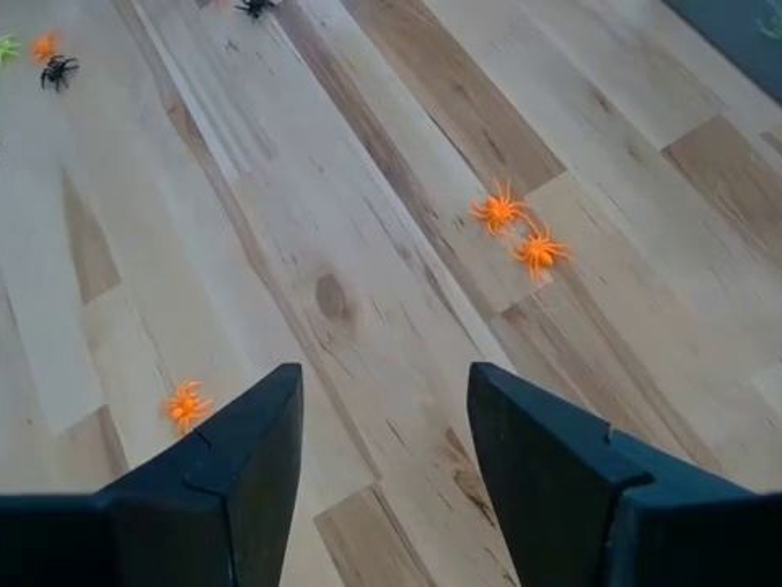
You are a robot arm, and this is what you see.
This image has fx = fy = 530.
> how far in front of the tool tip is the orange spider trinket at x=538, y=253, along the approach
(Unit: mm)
184 millimeters.
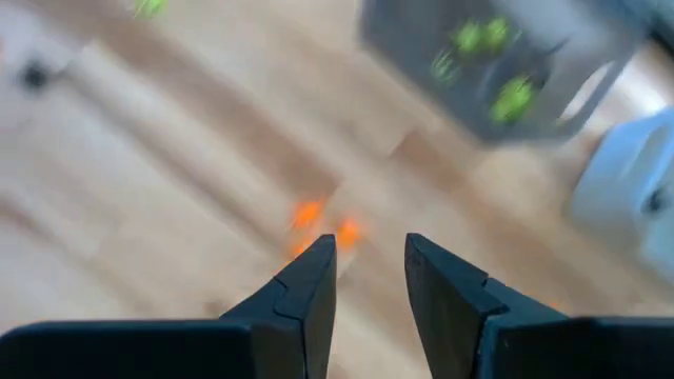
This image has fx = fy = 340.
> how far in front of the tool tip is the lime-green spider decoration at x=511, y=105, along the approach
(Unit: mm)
234 millimeters.
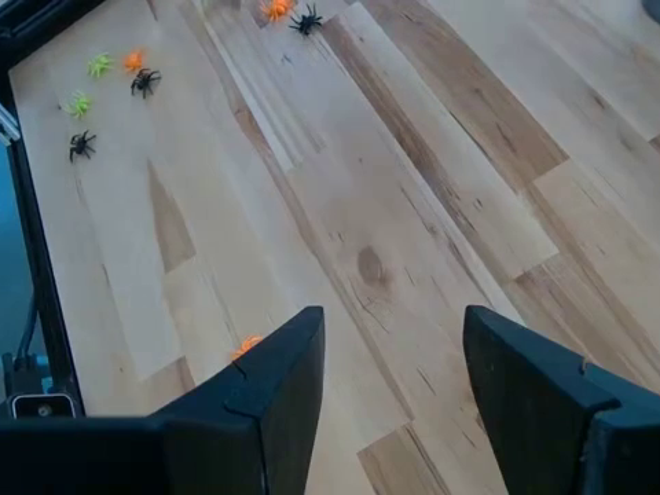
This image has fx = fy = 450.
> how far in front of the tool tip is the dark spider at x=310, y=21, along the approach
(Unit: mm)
353 millimeters.
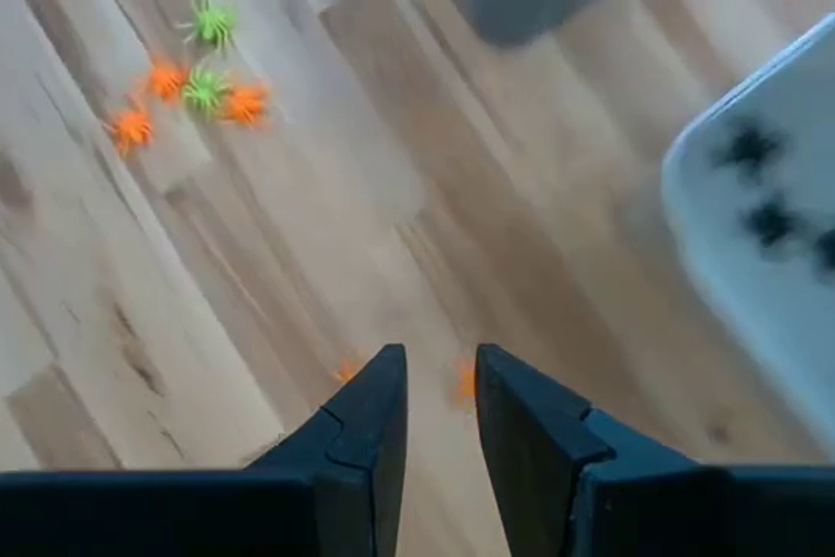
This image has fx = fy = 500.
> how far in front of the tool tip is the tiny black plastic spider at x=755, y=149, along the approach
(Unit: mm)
146 millimeters.
